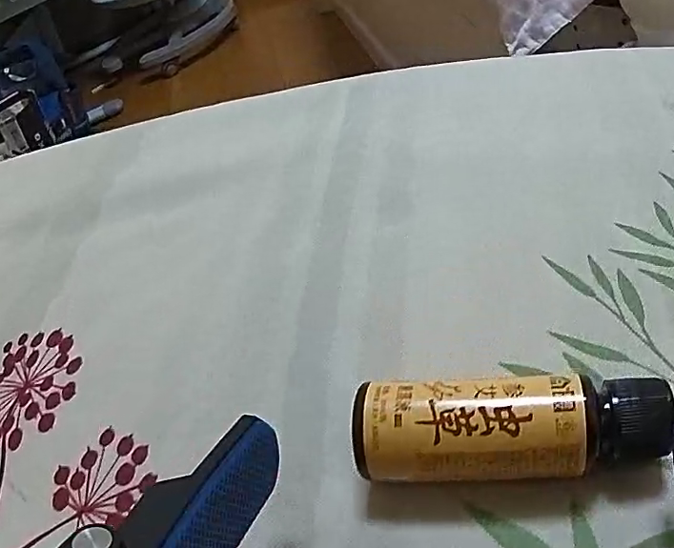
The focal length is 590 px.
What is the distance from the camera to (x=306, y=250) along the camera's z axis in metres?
0.201

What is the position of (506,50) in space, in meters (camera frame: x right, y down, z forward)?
(0.163, -0.226, 0.539)

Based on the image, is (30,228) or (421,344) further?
(30,228)

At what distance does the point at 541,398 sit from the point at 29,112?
1.649 meters

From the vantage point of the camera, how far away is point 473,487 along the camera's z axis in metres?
0.128

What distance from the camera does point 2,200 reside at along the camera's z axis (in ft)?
0.990

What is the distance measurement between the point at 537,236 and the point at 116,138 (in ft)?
0.783

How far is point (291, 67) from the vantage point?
1.801 meters

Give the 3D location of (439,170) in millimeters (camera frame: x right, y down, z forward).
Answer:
(37, -39, 213)

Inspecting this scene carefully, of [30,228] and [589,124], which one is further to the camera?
[30,228]

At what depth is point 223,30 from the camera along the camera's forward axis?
2.134m

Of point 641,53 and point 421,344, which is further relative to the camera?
point 641,53

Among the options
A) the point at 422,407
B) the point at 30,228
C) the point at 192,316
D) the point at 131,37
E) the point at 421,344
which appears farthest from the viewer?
the point at 131,37

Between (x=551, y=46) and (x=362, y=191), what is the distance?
37.0cm

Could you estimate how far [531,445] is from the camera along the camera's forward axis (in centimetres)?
11.2

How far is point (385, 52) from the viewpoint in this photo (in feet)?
4.796

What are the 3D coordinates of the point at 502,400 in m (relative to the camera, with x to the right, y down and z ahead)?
(0.034, 0.027, 0.117)

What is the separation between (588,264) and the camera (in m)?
0.164

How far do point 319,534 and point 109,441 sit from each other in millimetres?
76

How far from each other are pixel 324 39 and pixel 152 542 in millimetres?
2008

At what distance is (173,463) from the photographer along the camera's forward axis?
15.6 cm

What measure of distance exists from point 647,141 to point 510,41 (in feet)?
1.148

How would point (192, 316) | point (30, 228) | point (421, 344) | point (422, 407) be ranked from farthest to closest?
point (30, 228), point (192, 316), point (421, 344), point (422, 407)
